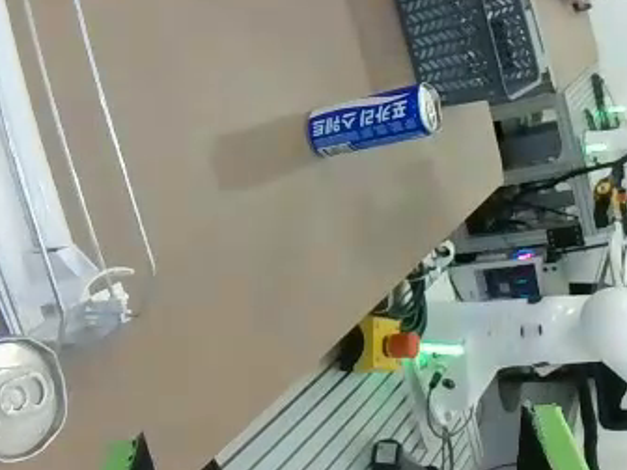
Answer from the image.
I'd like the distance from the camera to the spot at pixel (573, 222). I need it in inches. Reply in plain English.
The spot at pixel (573, 222) lies at roughly 101.9 inches from the camera.
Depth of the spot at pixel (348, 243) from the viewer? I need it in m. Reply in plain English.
The spot at pixel (348, 243) sits 0.737 meters from the camera.
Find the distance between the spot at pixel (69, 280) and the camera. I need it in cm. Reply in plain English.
The camera sees the spot at pixel (69, 280) at a depth of 38.3 centimeters.
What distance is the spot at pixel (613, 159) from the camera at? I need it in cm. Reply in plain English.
Looking through the camera, the spot at pixel (613, 159) is about 237.4 centimeters away.
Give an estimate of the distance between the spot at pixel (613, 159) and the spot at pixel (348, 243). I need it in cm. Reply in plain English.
Measured point to point, the spot at pixel (613, 159) and the spot at pixel (348, 243) are 198.7 centimeters apart.
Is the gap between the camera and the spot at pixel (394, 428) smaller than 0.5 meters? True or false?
False.
